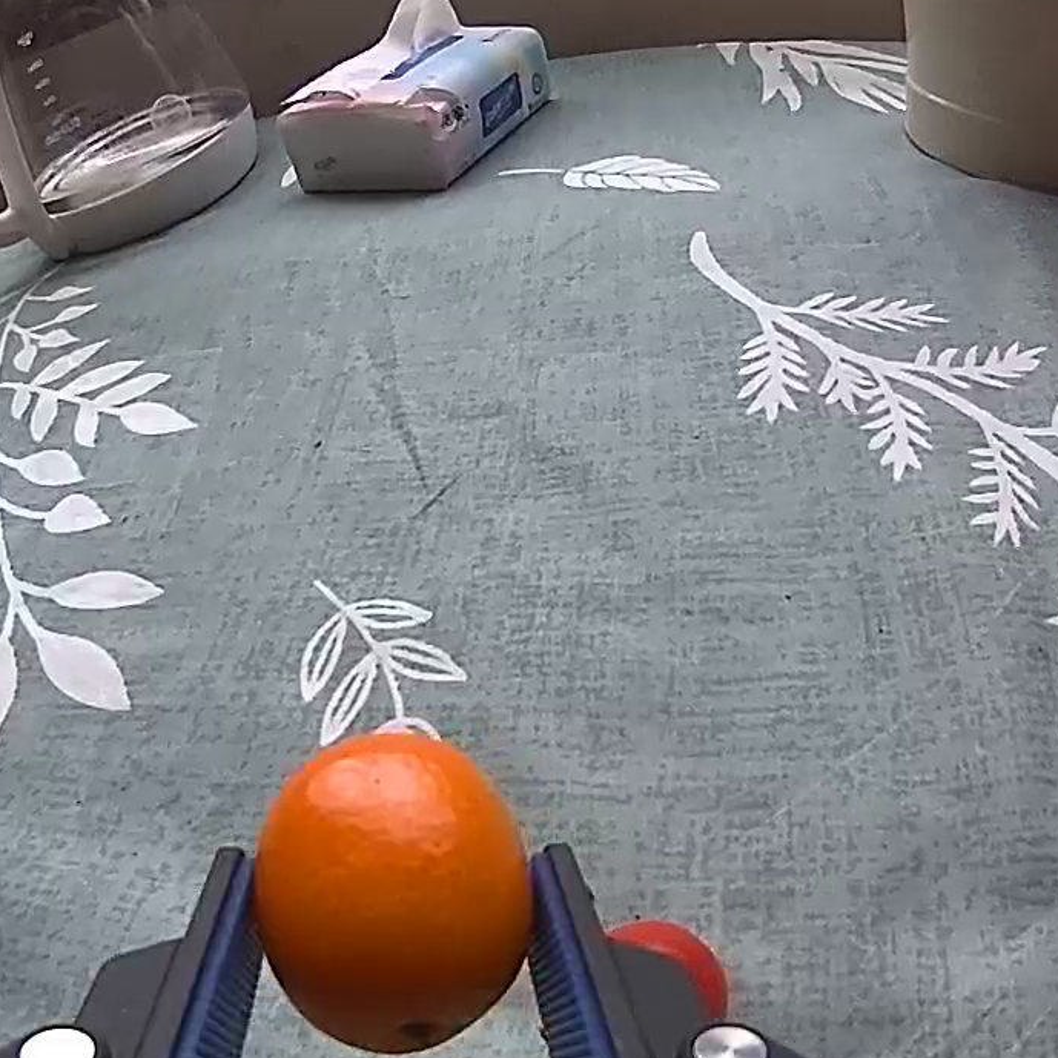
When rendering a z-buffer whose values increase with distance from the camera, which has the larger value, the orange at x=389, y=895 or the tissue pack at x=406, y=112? the tissue pack
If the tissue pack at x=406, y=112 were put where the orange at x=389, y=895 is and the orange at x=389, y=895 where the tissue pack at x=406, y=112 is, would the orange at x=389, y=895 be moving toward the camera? no
